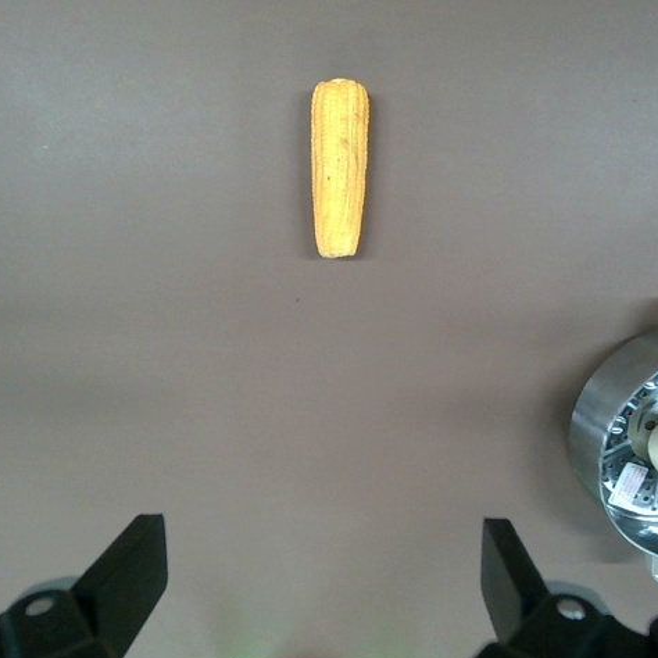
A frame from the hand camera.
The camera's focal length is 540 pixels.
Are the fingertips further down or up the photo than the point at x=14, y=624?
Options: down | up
up
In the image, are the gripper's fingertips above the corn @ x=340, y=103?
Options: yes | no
no
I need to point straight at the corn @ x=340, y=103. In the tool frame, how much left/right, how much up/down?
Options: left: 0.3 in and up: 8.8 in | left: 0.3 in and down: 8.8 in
left: 0.3 in and up: 8.8 in
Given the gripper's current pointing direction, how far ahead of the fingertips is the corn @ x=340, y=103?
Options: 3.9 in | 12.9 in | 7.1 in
12.9 in
